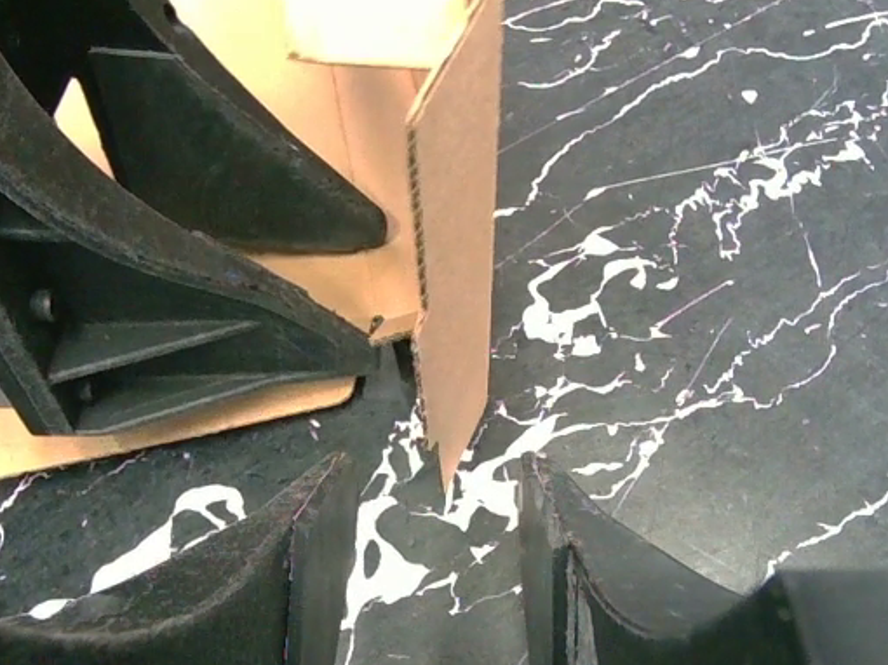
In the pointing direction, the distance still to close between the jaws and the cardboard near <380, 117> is 15.3 cm.
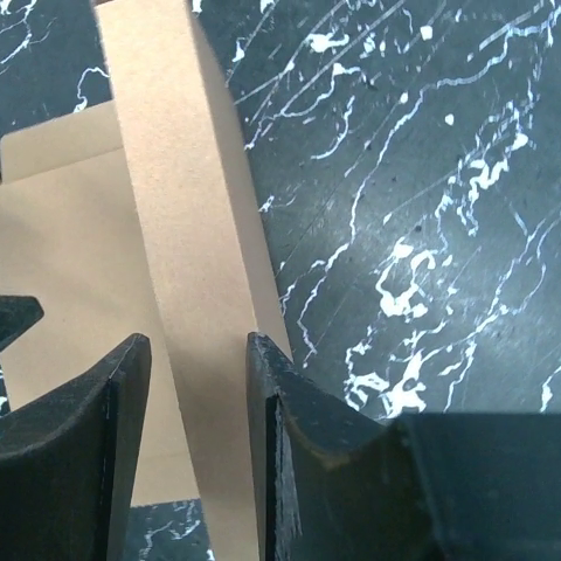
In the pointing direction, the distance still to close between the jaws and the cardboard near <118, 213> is 15.3 cm.
